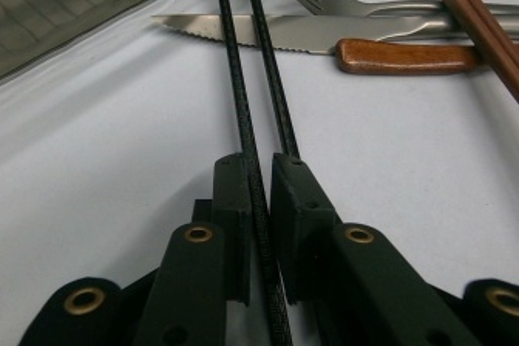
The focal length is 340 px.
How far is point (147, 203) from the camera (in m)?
0.112
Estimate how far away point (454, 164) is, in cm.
13.0
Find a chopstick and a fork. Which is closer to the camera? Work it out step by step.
Chopstick: at (493, 44), depth ~ 14.3 cm
Fork: at (323, 2), depth ~ 16.7 cm
Compare the depths: 14.3 < 16.7
Closer: chopstick
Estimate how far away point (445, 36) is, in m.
0.165
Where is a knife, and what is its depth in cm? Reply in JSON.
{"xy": [300, 33], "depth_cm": 15.3}
